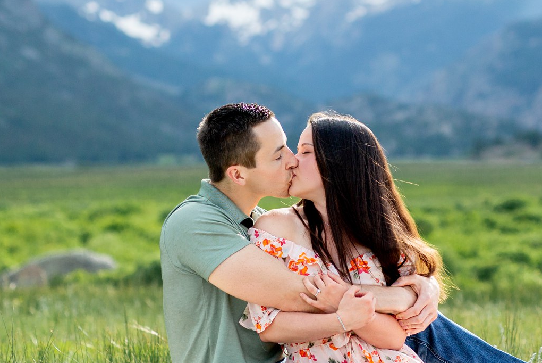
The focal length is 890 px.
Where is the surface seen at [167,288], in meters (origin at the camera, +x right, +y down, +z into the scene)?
(-0.44, 0.46, 3.79)

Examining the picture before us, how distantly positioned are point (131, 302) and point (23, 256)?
18.4m

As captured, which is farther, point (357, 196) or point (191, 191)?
point (191, 191)

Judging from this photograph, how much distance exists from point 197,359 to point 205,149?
2.94 feet

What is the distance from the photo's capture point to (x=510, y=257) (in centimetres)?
2625

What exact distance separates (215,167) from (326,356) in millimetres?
945

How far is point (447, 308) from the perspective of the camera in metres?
10.0

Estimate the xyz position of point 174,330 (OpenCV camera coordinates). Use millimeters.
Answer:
(-420, 648, 3830)

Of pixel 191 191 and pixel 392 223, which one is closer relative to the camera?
pixel 392 223

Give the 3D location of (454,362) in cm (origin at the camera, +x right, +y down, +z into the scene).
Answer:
(89, 87, 424)

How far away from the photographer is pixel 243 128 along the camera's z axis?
12.2 feet

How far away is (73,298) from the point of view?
11346 millimetres

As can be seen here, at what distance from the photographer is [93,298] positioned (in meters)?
11.5

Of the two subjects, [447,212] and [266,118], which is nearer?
[266,118]

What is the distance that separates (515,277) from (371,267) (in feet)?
60.7

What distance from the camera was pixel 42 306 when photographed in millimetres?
10380

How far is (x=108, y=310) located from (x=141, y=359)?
13.8 ft

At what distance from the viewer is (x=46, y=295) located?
1272cm

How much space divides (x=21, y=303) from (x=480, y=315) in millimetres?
5591

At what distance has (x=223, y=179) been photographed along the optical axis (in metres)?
3.87

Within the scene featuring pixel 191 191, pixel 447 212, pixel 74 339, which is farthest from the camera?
pixel 191 191

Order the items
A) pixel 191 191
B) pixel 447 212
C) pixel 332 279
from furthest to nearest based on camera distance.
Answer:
1. pixel 191 191
2. pixel 447 212
3. pixel 332 279

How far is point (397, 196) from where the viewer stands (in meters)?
4.01
